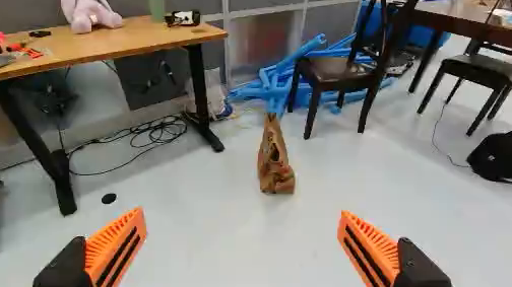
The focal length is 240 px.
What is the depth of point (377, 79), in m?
1.54
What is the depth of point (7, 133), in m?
1.41
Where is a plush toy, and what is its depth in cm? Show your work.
Pixel: (84, 10)
Endpoints: (62, 11), (108, 2)
Apparent size = √((108 − 62)² + (11 − 2)²) = 47 px
Actual size ≈ 22.2 cm
Distance from the camera = focal length × actual size ÷ apparent size = 240 × 22.2 ÷ 47 = 113.4 cm
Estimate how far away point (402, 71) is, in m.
2.58
